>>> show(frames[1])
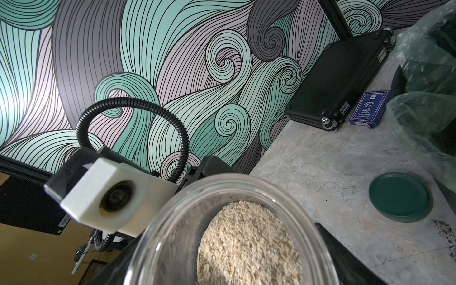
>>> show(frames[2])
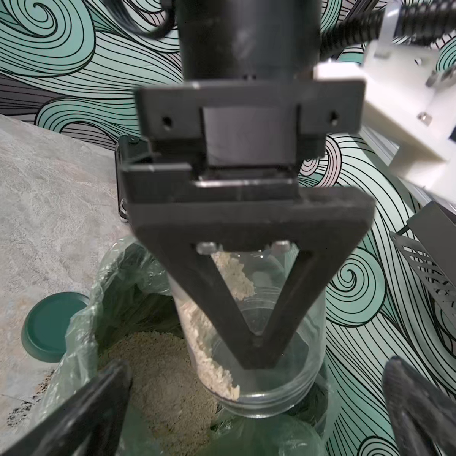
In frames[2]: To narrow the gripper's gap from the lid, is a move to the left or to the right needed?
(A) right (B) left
B
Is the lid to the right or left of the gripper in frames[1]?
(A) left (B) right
B
